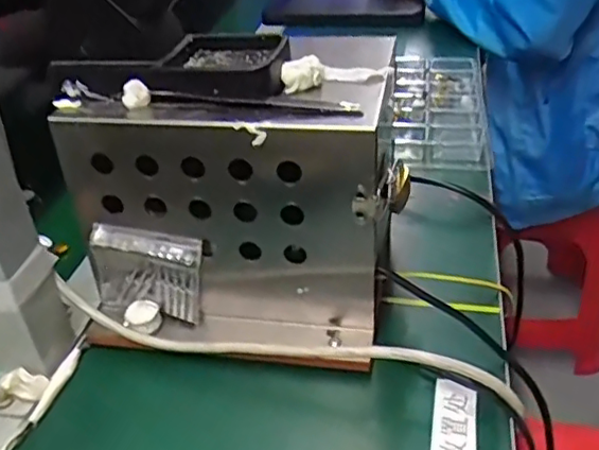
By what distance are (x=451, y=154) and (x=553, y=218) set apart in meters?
0.550

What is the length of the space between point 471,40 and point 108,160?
636 millimetres

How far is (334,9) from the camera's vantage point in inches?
42.78

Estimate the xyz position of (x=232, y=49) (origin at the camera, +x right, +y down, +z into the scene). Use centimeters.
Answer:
(-4.6, -12.0, 43.3)

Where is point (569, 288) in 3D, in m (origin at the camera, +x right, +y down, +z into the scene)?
(0.651, 0.152, 1.528)

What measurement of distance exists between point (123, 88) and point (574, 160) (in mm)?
868

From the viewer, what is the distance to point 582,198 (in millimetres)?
1094

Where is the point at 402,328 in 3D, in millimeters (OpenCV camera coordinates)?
(74, 75, 459)

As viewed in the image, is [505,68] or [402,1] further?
[402,1]

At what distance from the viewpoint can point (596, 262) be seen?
1.200 meters

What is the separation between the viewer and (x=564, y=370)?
52.26 inches

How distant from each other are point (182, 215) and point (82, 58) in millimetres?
117

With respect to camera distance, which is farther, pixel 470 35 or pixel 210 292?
pixel 470 35

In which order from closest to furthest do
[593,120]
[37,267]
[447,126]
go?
1. [37,267]
2. [447,126]
3. [593,120]

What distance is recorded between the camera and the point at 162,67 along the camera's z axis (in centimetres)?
38.8

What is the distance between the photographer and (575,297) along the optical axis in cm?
153.0

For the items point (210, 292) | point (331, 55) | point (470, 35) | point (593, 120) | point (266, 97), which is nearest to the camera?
point (266, 97)

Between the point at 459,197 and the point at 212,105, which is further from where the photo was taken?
the point at 459,197

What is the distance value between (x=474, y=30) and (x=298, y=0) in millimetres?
385

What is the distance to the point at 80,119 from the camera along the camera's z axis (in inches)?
14.93

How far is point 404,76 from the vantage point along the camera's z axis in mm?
774

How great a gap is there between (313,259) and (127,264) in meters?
0.128

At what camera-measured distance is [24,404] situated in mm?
408
